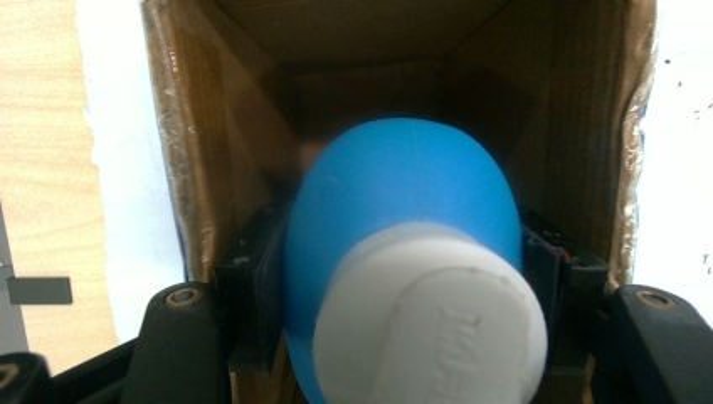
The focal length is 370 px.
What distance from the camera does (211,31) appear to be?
93 mm

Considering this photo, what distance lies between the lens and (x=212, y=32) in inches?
3.70

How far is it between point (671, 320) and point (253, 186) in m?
0.098

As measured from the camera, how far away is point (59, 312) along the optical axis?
0.897ft

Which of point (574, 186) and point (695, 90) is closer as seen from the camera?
point (574, 186)

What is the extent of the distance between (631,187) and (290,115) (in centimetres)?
16.4

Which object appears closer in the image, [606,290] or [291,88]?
[606,290]

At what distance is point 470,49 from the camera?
0.170 m

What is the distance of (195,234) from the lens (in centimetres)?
8.2

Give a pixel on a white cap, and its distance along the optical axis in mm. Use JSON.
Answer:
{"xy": [433, 325], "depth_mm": 55}

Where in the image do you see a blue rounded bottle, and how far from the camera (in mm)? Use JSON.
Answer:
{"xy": [404, 192], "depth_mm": 74}

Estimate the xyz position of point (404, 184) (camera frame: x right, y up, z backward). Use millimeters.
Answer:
(10, 4, -75)

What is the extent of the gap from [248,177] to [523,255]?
0.072m

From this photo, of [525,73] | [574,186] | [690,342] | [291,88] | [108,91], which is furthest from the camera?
[108,91]

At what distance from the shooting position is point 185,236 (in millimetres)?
84

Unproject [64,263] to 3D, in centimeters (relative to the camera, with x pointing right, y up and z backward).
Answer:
(-21.6, -4.5, -26.7)

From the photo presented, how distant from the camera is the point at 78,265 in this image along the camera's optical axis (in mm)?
267

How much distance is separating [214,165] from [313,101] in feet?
0.503

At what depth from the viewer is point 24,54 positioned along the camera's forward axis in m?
0.243
